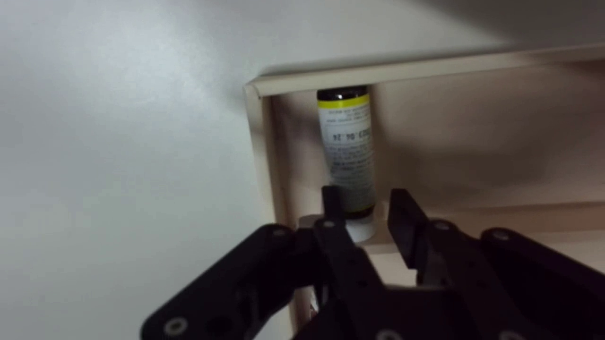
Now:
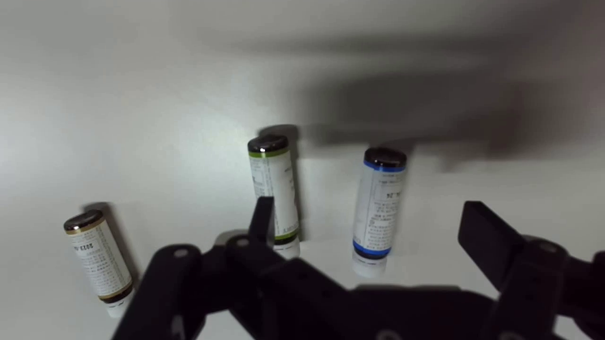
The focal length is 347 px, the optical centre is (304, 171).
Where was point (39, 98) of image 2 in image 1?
out of view
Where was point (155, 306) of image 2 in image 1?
on the gripper
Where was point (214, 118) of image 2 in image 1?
out of view
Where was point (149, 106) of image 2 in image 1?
out of view
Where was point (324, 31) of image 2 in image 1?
out of view
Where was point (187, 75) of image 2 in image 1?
out of view
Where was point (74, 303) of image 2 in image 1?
out of view
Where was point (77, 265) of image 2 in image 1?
out of view
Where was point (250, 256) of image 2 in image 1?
on the gripper
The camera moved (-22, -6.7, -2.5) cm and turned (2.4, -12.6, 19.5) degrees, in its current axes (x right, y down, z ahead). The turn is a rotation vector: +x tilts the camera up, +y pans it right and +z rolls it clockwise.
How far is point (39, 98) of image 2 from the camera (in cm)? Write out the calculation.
In image 1: out of view, so can't triangulate
Estimated depth ≈ 21.8 cm
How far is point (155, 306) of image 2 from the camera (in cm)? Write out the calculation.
In image 1: it moves with the camera, so can't triangulate
Estimated depth ≈ 8.5 cm
